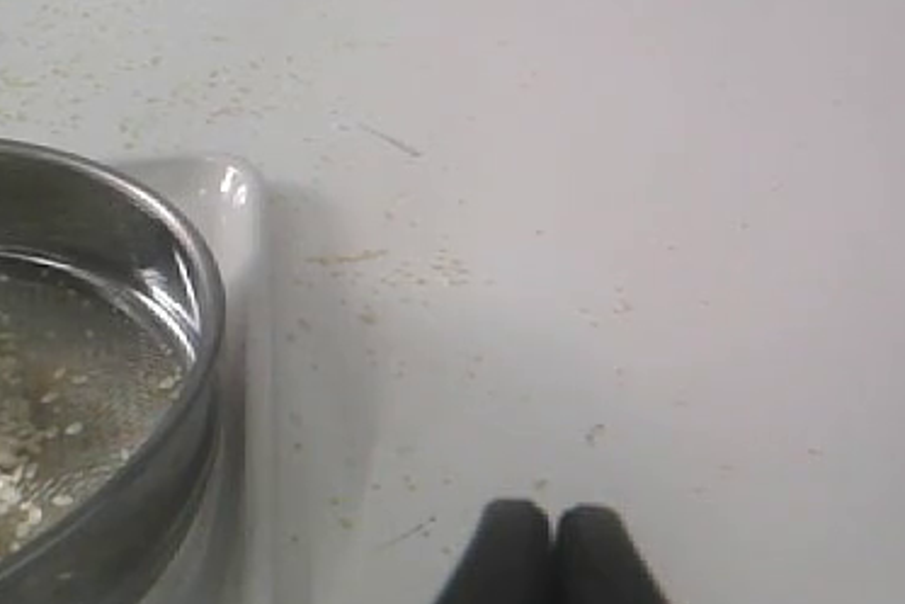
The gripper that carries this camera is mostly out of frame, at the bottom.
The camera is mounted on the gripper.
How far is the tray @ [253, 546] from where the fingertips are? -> 22.1 cm
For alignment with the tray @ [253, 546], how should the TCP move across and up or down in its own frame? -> left 7.8 cm; down 10.9 cm
